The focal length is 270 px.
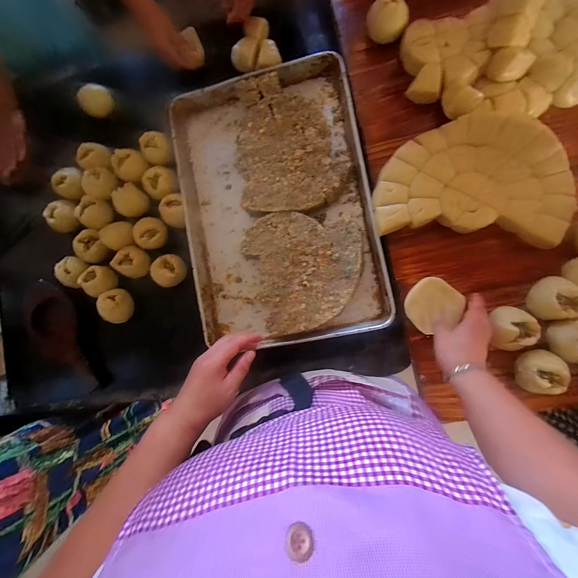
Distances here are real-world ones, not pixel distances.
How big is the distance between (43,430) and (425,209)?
0.995m

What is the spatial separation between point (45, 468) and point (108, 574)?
0.648 metres

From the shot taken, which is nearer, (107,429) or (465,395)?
(465,395)

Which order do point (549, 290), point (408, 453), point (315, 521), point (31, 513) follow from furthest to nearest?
point (31, 513) > point (549, 290) > point (408, 453) > point (315, 521)

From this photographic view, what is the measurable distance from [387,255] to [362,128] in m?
0.285

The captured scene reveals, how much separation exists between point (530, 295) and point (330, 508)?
0.549m

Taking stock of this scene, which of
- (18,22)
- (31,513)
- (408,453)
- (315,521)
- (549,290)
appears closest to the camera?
(315,521)

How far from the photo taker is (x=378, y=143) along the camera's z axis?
58.0 centimetres

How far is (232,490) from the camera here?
0.191 m

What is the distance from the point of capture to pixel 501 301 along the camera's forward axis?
0.521m

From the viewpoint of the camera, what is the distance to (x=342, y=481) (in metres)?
0.178

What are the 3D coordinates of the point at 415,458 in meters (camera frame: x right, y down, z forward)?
(0.088, 0.118, 0.188)

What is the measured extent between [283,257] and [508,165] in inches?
17.31

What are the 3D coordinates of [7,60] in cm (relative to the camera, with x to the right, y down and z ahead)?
(-67.2, -54.6, 64.8)

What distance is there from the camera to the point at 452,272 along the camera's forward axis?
54.5 cm

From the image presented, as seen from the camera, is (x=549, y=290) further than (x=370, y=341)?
No

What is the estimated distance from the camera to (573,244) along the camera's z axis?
49.2 centimetres

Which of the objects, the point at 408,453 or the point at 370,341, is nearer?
the point at 408,453

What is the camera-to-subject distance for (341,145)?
61.5 cm

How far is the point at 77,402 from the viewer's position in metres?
0.698

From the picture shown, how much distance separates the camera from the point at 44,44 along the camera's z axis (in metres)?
0.728

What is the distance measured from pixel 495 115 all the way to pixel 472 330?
15.13 inches

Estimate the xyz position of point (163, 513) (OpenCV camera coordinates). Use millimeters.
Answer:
(-91, 163, 197)
